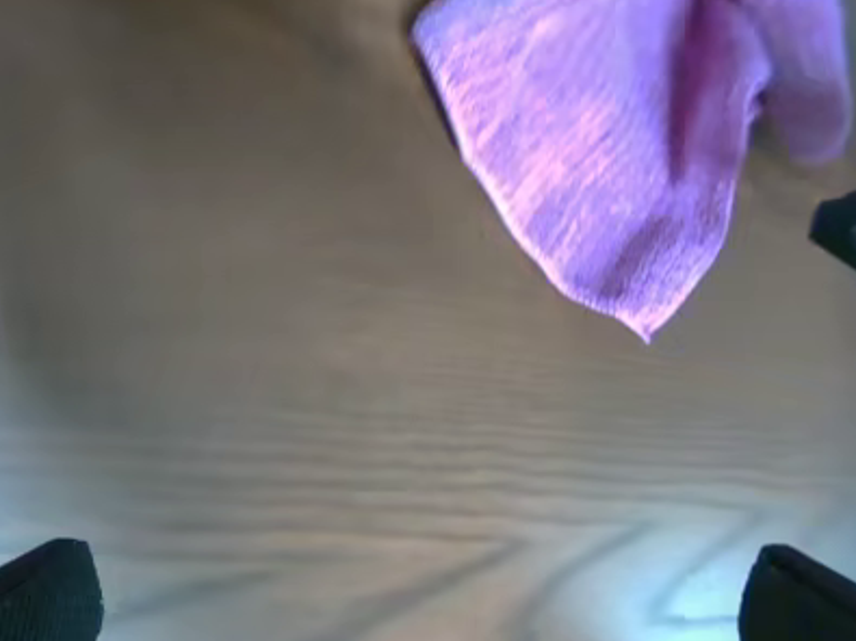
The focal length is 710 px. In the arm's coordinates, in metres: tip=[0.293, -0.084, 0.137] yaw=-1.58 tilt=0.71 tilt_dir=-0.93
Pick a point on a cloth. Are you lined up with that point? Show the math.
Cloth: pixel (612, 46)
Spot straight below the gripper: (138, 416)
Offset right in the picture: about 0.195 m
Offset up in the picture: about 0.147 m
Picture right, in the arm's axes = (cos(yaw), sin(yaw)) = (cos(-1.58), sin(-1.58)) = (-0.009, -1.000)
Picture up, in the arm's axes = (-sin(yaw), cos(yaw)) = (1.000, -0.009)
Move = offset right * picture right + offset up * picture up = 0.195 * (-0.009, -1.000) + 0.147 * (1.000, -0.009) = (0.145, -0.196) m
Target = tip + move = (0.293, -0.084) + (0.145, -0.196) = (0.438, -0.280) m
Length of the move = sqrt(0.145^2 + (-0.196)^2) = 0.244 m
Lined up (within 0.02 m)? 0.244 >= 0.02, so no
